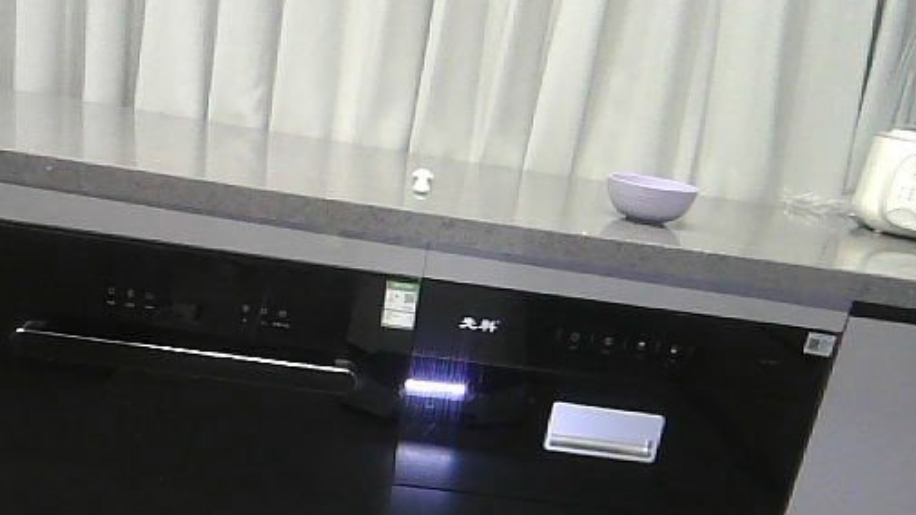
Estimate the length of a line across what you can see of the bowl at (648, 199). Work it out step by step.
Real size ≈ 11.5 cm
Edges: (609, 191), (687, 207)
Apparent size = √((687 - 609)² + (207 - 191)²) = 80 px
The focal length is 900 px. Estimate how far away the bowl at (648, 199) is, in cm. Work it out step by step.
Distance = focal length × real size / apparent size = 900 × 11.5 / 80 = 129.4 cm
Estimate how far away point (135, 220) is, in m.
1.153
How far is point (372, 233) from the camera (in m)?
1.164
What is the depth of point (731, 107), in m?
1.709
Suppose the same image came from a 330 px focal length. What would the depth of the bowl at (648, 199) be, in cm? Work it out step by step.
Distance = focal length × real size / apparent size = 330 × 11.5 / 80 = 47.4 cm
